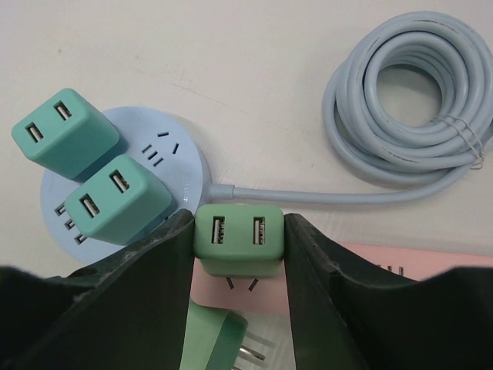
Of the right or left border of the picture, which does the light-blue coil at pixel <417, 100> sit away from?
Left.
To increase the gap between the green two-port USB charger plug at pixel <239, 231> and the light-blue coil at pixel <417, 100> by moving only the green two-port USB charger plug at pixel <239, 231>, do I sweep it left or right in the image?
Left.
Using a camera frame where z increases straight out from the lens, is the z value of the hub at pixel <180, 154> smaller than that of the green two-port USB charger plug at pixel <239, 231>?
No.
